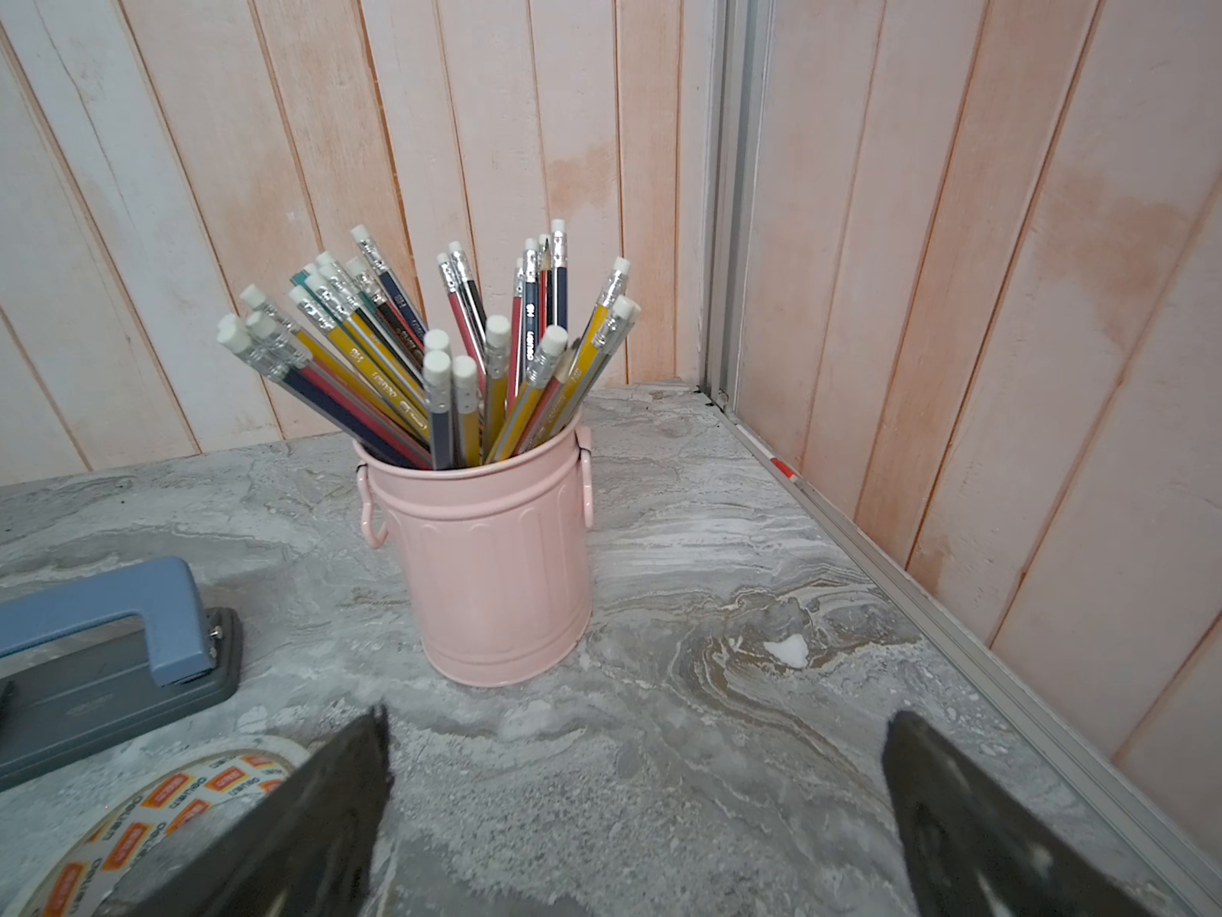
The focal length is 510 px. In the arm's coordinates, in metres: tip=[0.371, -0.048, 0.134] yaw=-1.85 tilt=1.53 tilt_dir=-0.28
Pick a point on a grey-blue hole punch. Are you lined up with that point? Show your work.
Grey-blue hole punch: pixel (69, 668)
Spot straight below the gripper: below the image
Gap right in the image ≈ -0.277 m
Gap up in the image ≈ 0.105 m
Image right, in the arm's axes = (cos(yaw), sin(yaw)) = (cos(-1.85), sin(-1.85)) = (-0.276, -0.961)
Image up, in the arm's axes = (-sin(yaw), cos(yaw)) = (0.961, -0.276)
Move = gap right × image right + gap up × image up = -0.277 × (-0.276, -0.961) + 0.105 × (0.961, -0.276) = (0.177, 0.237) m
Target = tip + move = (0.371, -0.048) + (0.177, 0.237) = (0.548, 0.189) m
Distance to move = √(0.177² + 0.237²) = 0.296 m
Lined up (within 0.02 m)? 0.296 ≥ 0.02, so no
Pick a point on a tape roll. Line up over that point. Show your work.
Tape roll: pixel (164, 810)
Spot straight below the gripper: below the image
Gap right in the image ≈ -0.192 m
Gap up in the image ≈ 0.051 m
Image right, in the arm's axes = (cos(yaw), sin(yaw)) = (cos(-1.85), sin(-1.85)) = (-0.276, -0.961)
Image up, in the arm's axes = (-sin(yaw), cos(yaw)) = (0.961, -0.276)
Move = gap right × image right + gap up × image up = -0.192 × (-0.276, -0.961) + 0.051 × (0.961, -0.276) = (0.102, 0.170) m
Target = tip + move = (0.371, -0.048) + (0.102, 0.170) = (0.473, 0.122) m
Distance to move = √(0.102² + 0.170²) = 0.198 m
Lined up already (within 0.02 m)? 0.198 ≥ 0.02, so no
